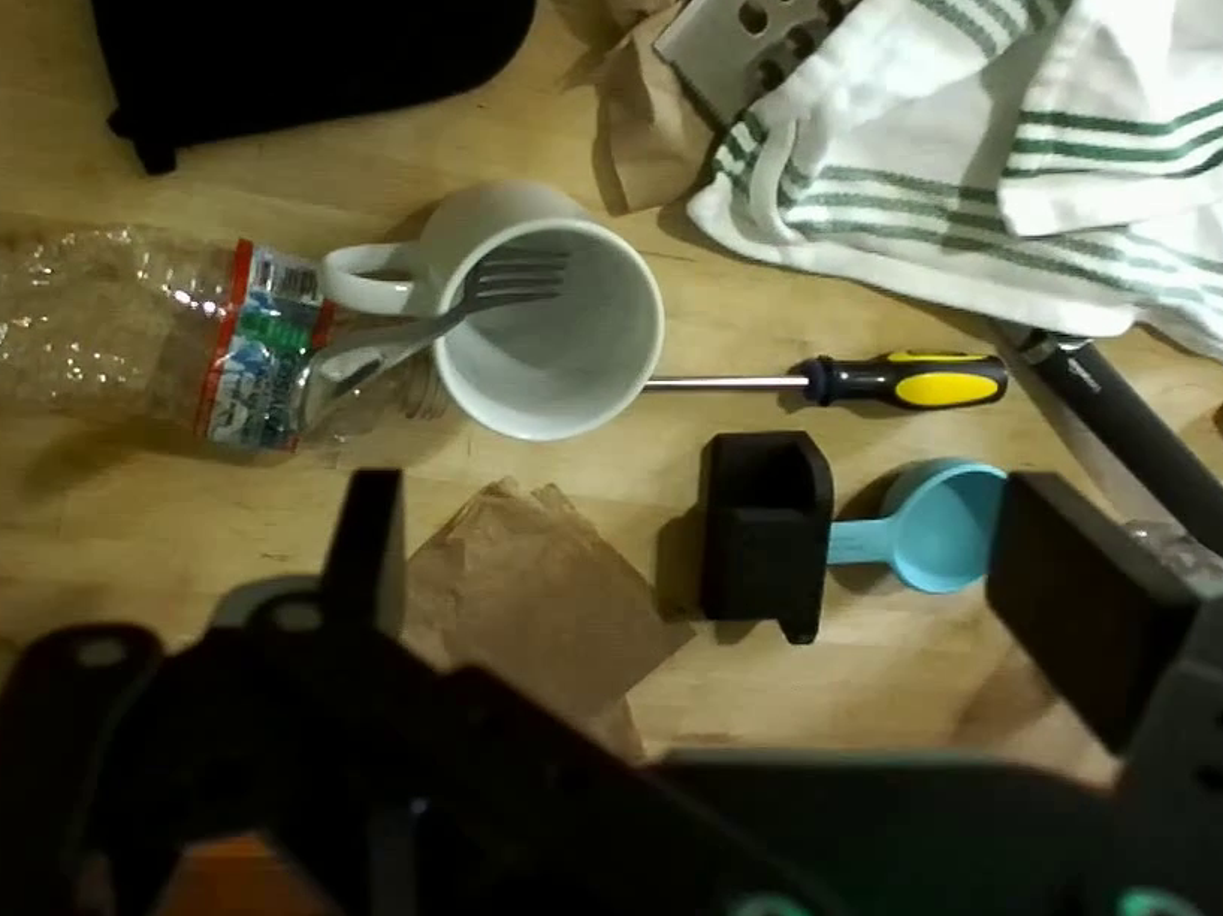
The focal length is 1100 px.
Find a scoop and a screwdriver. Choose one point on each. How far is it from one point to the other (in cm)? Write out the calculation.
Scoop: at (929, 538), depth ≈ 54.8 cm
Screwdriver: at (915, 377), depth ≈ 50.2 cm
Difference across the image ≈ 8.4 cm
Depth difference = 54.8 − 50.2 = 4.6 cm
Straight-line distance = √(difference across the image² + depth difference²) = √(8.4² + 4.6²) = 9.6 cm
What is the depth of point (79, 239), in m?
0.388
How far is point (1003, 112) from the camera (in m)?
0.464
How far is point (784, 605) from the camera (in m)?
0.512
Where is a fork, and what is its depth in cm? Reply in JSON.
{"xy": [516, 277], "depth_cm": 44.0}
